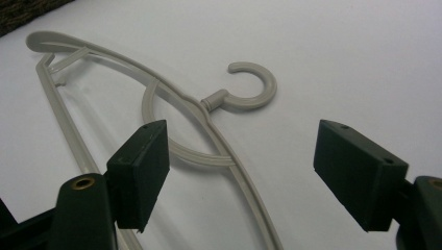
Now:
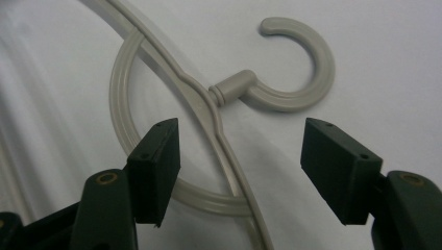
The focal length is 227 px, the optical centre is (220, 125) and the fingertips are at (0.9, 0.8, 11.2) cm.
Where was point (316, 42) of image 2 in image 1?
[263, 71]
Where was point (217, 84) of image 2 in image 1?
[205, 98]
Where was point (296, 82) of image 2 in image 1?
[254, 93]
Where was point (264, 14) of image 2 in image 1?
[229, 61]
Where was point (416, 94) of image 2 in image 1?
[331, 90]
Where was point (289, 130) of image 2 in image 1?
[256, 120]
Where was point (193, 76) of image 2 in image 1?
[190, 95]
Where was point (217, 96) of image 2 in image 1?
[206, 104]
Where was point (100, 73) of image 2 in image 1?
[133, 106]
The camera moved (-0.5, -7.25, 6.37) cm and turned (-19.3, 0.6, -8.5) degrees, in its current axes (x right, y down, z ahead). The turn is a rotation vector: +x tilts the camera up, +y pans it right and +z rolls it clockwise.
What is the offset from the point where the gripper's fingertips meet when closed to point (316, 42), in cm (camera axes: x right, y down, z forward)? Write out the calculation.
Same point in image 1: (263, 71)
Lens distortion: small
With the camera's turn undone = (263, 71) rotated by (19.3, -0.6, 8.5) degrees = (282, -12)
Disparity in y = -12 − 42 = -54 px
Pixels from centre = -12 − 125 = -137 px
Depth = (focal length × move down − pixels from centre × move ahead) ÷ disparity = (227 × (-7.25) − (-137) × 6.37) ÷ (-54) = (-1645.75 − (-872.69)) ÷ (-54) = -773.06 ÷ (-54) = 14.3 cm
Right of the camera = (x − centre x) × depth ÷ focal length = (316 − 220) × 14.3 ÷ 227 = 6.0 cm
Down from the camera = (y − centre y) × depth ÷ focal length = (42 − 125) × 14.3 ÷ 227 = -5.2 cm
From the fingertips = (right, down, depth) − fingertips = (6.0, -5.2, 14.3) − (0.9, 0.8, 11.2) = (5.1, -6.0, 3.1) cm
Between the fingers? no
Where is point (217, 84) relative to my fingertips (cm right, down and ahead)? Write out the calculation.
Same point in image 1: (205, 98)
Lens distortion: small
With the camera's turn undone = (205, 98) rotated by (19.3, -0.6, 8.5) degrees = (212, 12)
Disparity in y = 12 − 84 = -72 px
Pixels from centre = 12 − 125 = -113 px
Depth = (focal length × move down − pixels from centre × move ahead) ÷ disparity = (227 × (-7.25) − (-113) × 6.37) ÷ (-72) = (-1645.75 − (-719.81)) ÷ (-72) = -925.94 ÷ (-72) = 12.9 cm
Right of the camera = (x − centre x) × depth ÷ focal length = (217 − 220) × 12.9 ÷ 227 = -0.2 cm
Down from the camera = (y − centre y) × depth ÷ focal length = (84 − 125) × 12.9 ÷ 227 = -2.3 cm
From the fingertips = (right, down, depth) − fingertips = (-0.2, -2.3, 12.9) − (0.9, 0.8, 11.2) = (-1.1, -3.1, 1.7) cm
Between the fingers? no
